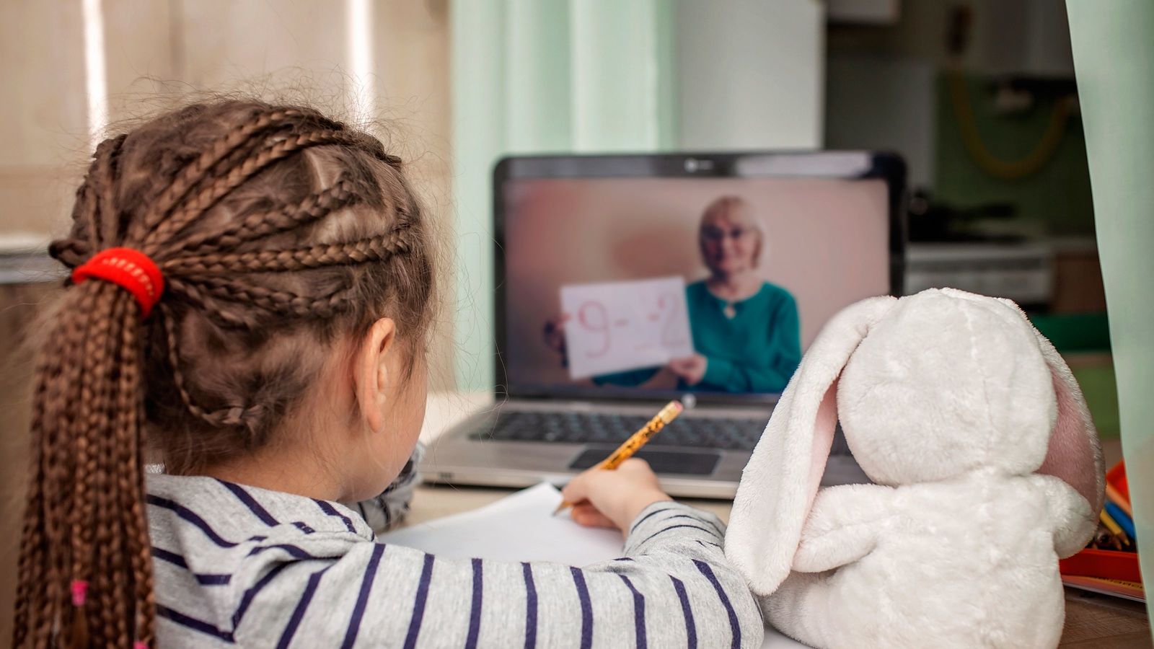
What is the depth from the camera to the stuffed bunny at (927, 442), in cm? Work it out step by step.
Edge pixels: (734, 497), (1103, 497)
True size across the line of sight: about 16.9 cm
Apparent size = 1103 - 734 = 369 px
Focal length: about 870 px
Distance = focal length * true size / apparent size = 870 * 16.9 / 369 = 39.8 cm
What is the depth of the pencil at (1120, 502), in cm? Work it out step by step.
Edge pixels: (1105, 488), (1132, 512)
True size across the line of sight: about 2.7 cm
Apparent size = sqrt((1132 - 1105)^2 + (512 - 488)^2) = 36 px
Distance = focal length * true size / apparent size = 870 * 2.7 / 36 = 65.2 cm
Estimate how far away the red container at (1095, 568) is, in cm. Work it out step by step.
Edge pixels: (1060, 561), (1140, 570)
True size across the line of sight: about 4.8 cm
Apparent size = sqrt((1140 - 1060)^2 + (570 - 561)^2) = 81 px
Distance = focal length * true size / apparent size = 870 * 4.8 / 81 = 51.6 cm
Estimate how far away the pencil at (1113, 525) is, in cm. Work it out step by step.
Edge pixels: (1100, 513), (1129, 545)
True size across the line of sight: about 2.9 cm
Apparent size = sqrt((1129 - 1100)^2 + (545 - 513)^2) = 43 px
Distance = focal length * true size / apparent size = 870 * 2.9 / 43 = 58.7 cm
